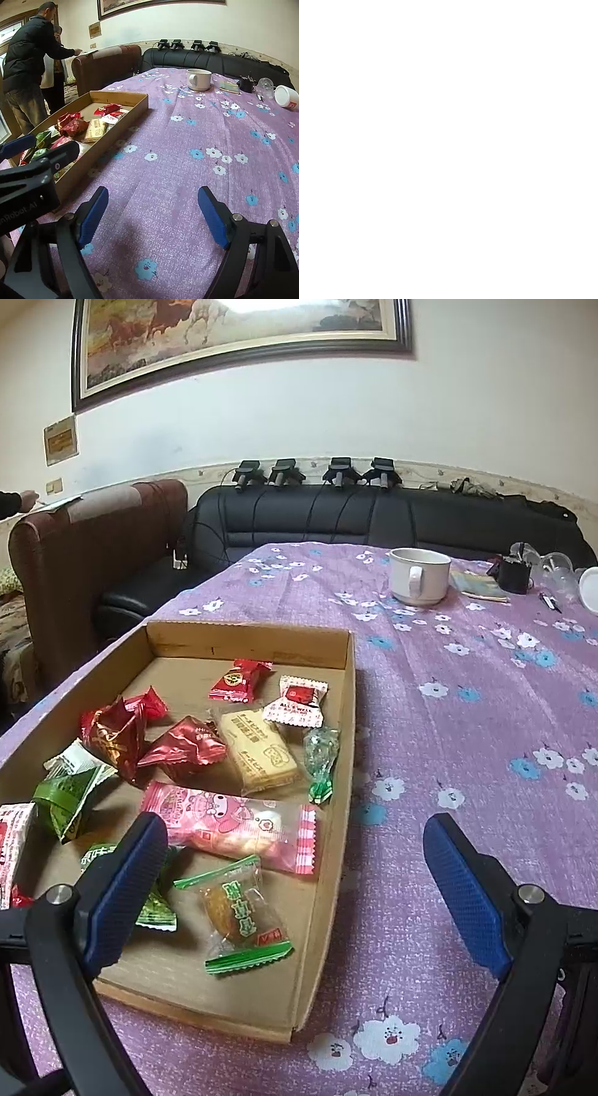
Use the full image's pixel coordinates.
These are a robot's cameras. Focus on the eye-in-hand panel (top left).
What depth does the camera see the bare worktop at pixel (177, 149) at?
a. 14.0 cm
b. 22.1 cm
b. 22.1 cm
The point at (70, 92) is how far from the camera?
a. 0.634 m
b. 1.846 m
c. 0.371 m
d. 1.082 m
b. 1.846 m
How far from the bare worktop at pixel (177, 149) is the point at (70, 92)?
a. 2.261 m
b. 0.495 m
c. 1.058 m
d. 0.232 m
a. 2.261 m
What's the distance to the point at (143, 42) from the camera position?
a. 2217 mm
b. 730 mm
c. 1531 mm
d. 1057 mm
c. 1531 mm
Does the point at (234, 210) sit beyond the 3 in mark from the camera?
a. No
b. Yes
b. Yes
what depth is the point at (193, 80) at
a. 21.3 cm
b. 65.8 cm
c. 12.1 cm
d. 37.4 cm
d. 37.4 cm
